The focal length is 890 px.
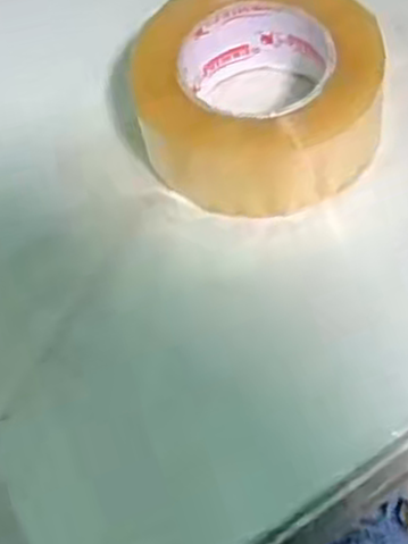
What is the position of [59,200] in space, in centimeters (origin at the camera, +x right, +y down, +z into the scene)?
(-7.8, -3.9, 48.0)

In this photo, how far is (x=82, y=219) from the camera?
468mm

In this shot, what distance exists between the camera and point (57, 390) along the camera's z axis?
413mm

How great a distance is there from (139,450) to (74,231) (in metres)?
0.12

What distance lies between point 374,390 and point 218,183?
0.407ft

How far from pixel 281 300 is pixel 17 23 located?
0.832 feet

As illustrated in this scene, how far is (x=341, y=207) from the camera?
445 millimetres

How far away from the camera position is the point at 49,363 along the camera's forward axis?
41.9 cm

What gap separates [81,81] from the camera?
51.6 centimetres

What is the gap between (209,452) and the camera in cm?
40.8

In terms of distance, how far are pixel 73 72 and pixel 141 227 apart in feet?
0.41

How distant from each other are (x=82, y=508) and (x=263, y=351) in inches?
4.13

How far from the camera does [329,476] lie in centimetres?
39.8

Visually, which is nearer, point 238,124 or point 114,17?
point 238,124

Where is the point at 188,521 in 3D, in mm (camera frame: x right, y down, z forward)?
(-7, 105, 393)

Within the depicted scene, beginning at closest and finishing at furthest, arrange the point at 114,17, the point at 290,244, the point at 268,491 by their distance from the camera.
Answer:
the point at 268,491 → the point at 290,244 → the point at 114,17

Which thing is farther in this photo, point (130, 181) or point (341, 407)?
point (130, 181)

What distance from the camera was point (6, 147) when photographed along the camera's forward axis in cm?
50.5

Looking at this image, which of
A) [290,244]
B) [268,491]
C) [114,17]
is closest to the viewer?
[268,491]

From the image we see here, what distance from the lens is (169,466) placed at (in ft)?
1.33

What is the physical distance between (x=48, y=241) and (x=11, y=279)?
0.03 m

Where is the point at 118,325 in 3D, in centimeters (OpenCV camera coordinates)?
(-4.0, 2.5, 42.7)

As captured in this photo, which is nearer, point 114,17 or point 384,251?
point 384,251
